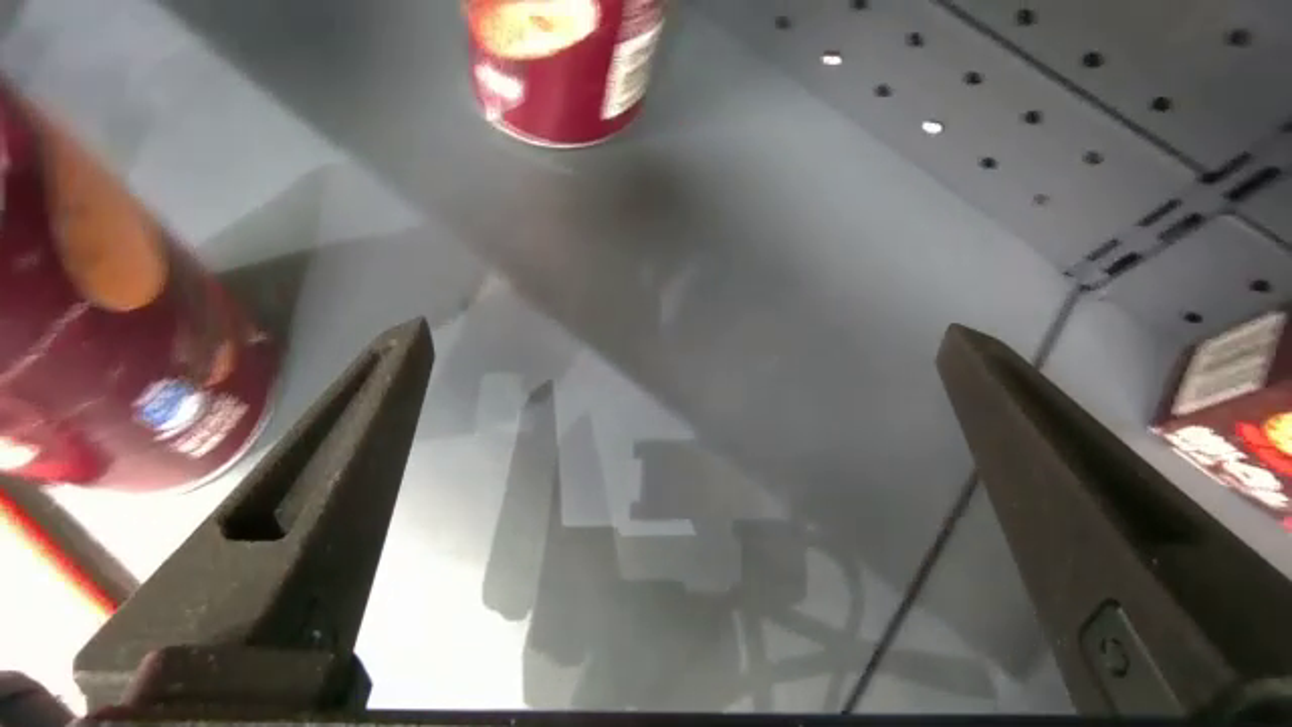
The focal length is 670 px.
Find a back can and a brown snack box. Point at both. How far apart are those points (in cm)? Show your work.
Back can: pixel (566, 71), depth ≈ 22.8 cm
Brown snack box: pixel (1232, 404), depth ≈ 22.4 cm
Gap in the image plane ≈ 25.5 cm
Depth gap = 22.8 − 22.4 = 0.4 cm
Straight-line distance = √(gap in the image plane² + depth gap²) = √(25.5² + 0.4²) = 25.5 cm
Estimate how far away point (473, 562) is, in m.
0.193
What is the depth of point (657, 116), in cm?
28.0
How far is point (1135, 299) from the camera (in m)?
0.270
